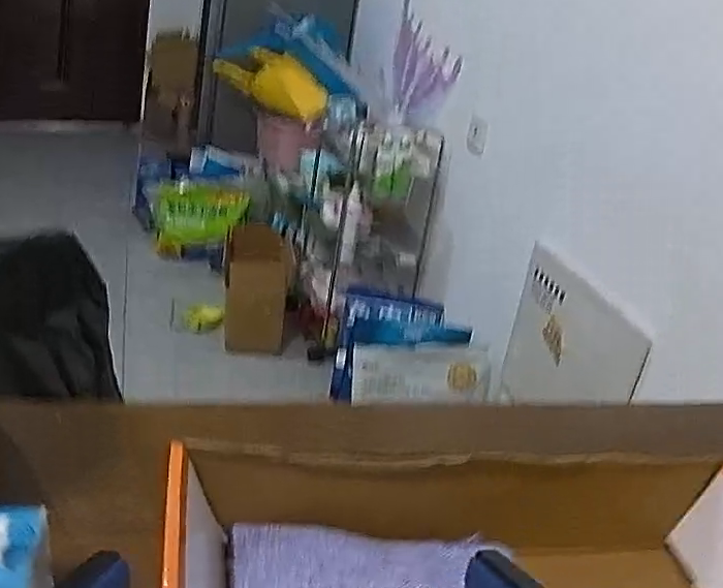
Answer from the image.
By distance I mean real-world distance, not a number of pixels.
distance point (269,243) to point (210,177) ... 67.0 cm
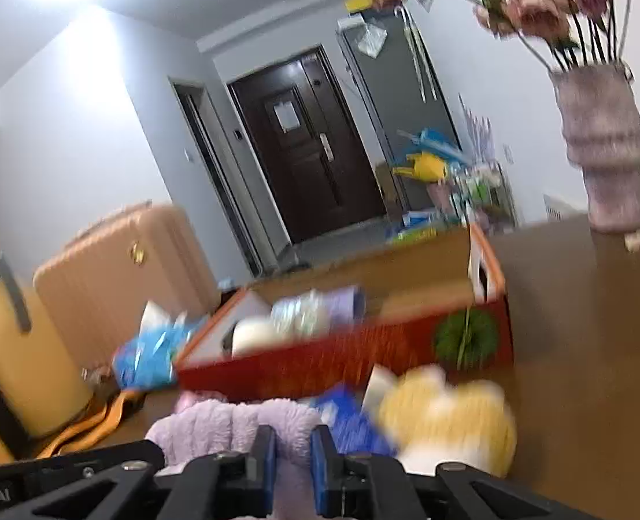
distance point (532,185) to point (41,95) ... 335.8 cm
